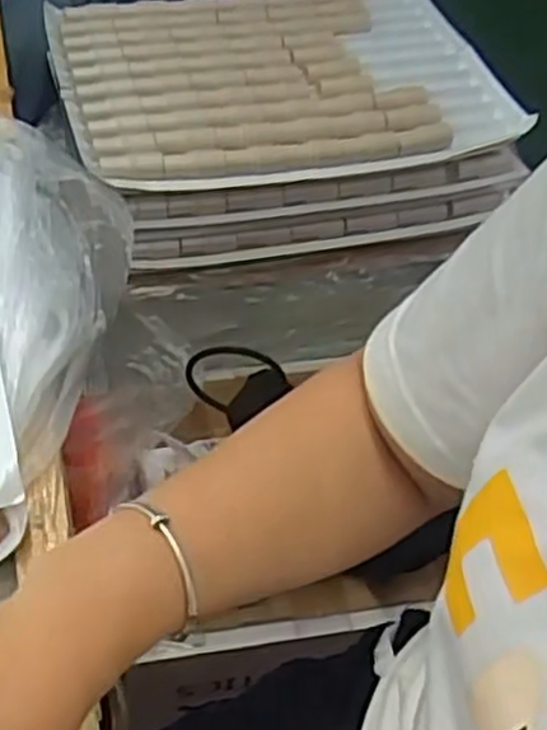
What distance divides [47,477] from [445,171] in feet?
1.915

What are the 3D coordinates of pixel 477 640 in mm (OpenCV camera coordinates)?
(60, 81, 266)

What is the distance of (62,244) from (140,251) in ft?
0.990

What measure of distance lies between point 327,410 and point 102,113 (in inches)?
20.11

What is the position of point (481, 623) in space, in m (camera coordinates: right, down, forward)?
(0.061, 0.076, 0.264)

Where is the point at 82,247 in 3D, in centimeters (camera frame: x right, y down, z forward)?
(-12.6, -7.8, 57.1)

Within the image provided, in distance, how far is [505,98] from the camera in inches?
36.52

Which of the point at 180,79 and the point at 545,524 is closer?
the point at 545,524

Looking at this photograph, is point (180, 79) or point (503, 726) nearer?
point (503, 726)

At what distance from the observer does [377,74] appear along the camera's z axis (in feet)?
3.041

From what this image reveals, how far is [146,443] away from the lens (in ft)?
2.716

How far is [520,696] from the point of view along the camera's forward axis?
0.826 ft

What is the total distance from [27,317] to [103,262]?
0.092 meters

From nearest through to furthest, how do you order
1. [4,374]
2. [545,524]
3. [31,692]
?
[545,524], [31,692], [4,374]

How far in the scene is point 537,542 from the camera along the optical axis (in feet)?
0.835

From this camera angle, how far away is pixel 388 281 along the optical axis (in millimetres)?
953

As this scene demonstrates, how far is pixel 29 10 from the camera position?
3.225ft

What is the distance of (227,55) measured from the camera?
36.08 inches

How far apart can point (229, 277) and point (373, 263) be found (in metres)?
0.157

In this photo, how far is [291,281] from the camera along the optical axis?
91.8 cm

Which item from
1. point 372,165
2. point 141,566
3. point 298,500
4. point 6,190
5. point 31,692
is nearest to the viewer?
point 31,692

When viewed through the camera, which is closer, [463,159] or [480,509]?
[480,509]

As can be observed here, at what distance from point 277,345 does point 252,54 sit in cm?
32.2
